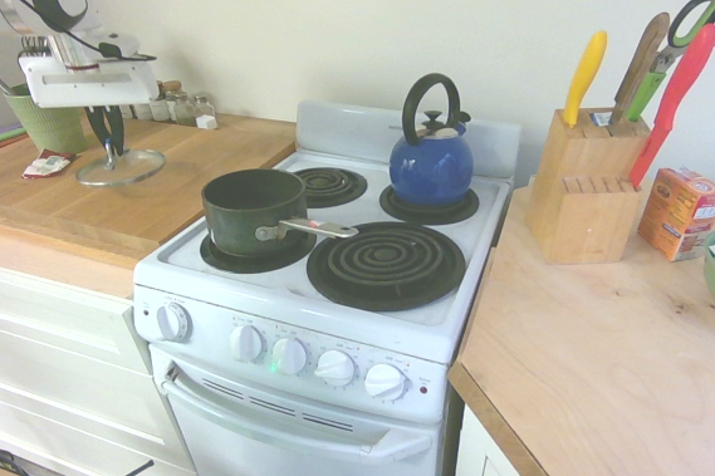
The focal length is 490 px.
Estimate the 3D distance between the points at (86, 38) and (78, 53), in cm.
2.7
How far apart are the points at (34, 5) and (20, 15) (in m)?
0.026
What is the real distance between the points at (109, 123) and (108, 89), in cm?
6.4
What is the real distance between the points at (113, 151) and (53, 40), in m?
0.201
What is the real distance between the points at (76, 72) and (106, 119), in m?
0.085
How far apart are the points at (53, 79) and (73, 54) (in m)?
0.080
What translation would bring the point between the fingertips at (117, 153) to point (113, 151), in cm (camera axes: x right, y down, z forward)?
-0.1, -0.2, -1.0
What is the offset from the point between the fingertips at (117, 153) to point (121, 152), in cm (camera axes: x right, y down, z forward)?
1.2, 0.0, -0.9
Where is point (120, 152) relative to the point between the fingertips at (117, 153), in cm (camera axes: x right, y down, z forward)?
1.1, 0.0, -1.2
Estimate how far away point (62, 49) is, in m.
0.755
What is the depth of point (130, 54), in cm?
78.5
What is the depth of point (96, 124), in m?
0.858
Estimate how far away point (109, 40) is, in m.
0.771
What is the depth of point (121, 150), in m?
0.892
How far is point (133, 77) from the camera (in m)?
0.809
